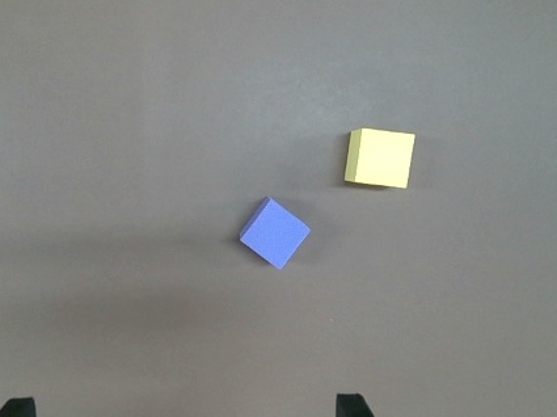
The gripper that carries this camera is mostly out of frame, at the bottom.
lateral correction for the purple block at (x=274, y=231): Right.
the purple block at (x=274, y=231) forward offset from the gripper tips along the gripper's pointing direction: 43.0 cm.
